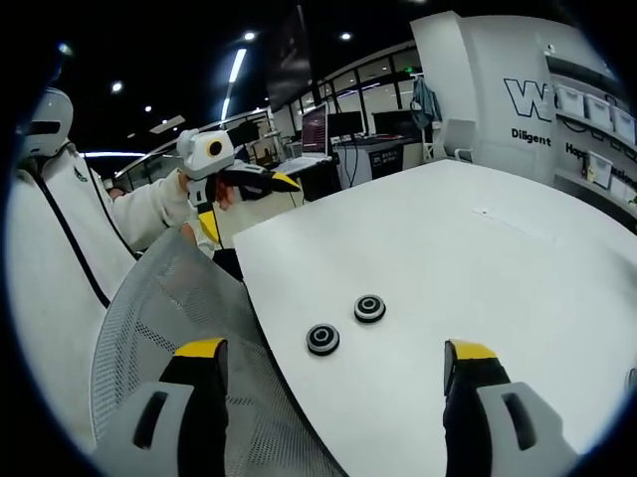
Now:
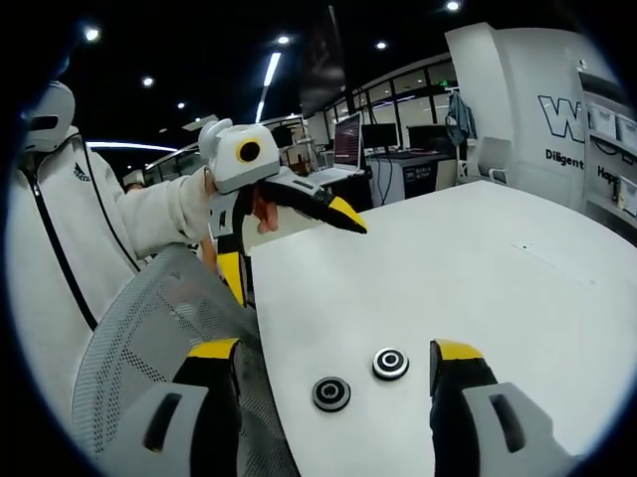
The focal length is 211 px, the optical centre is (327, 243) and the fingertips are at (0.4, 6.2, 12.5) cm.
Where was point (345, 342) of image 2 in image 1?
[328, 296]
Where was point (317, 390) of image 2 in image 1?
[310, 335]
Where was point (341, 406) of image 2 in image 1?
[333, 347]
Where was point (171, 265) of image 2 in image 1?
[168, 249]
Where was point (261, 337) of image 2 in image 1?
[252, 301]
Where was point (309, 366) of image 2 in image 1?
[298, 317]
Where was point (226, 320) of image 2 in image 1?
[220, 290]
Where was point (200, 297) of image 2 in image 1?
[195, 274]
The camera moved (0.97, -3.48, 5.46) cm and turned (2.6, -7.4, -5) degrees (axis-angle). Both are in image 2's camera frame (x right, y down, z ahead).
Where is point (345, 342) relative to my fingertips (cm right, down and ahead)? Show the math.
Same point in image 1: (328, 296)
Lens distortion: too large to triangulate
Estimated depth ≈ 26.8 cm
Right of the camera ≈ 2.5 cm
Down from the camera ≈ 13.6 cm
From the fingertips = (right, down, depth) − fingertips = (2.5, 13.6, 26.8) − (0.4, 6.2, 12.5) = (2.1, 7.4, 14.3) cm
Between the fingers? no
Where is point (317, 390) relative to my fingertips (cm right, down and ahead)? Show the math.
Same point in image 1: (310, 335)
Lens distortion: too large to triangulate
Estimated depth ≈ 19.3 cm
Right of the camera ≈ -1.2 cm
Down from the camera ≈ 16.2 cm
From the fingertips = (right, down, depth) − fingertips = (-1.2, 16.2, 19.3) − (0.4, 6.2, 12.5) = (-1.6, 10.0, 6.8) cm
Between the fingers? no
